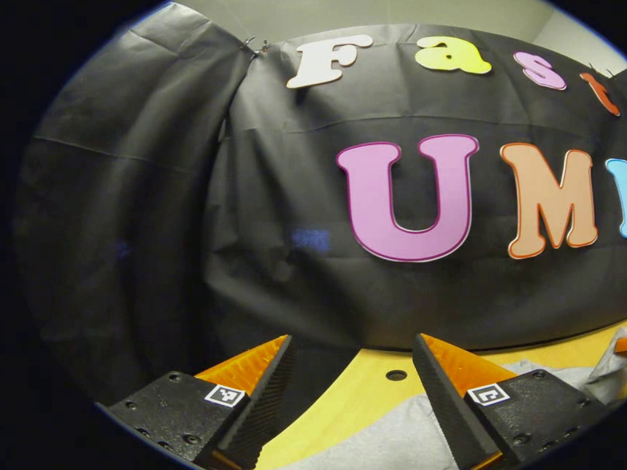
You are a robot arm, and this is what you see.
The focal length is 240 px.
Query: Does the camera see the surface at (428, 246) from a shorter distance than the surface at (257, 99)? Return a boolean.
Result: True
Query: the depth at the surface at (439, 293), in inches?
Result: About 18.2 inches
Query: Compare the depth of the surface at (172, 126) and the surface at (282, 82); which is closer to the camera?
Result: The surface at (172, 126)
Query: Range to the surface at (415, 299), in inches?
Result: About 19.3 inches
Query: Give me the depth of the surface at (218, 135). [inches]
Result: About 24.3 inches
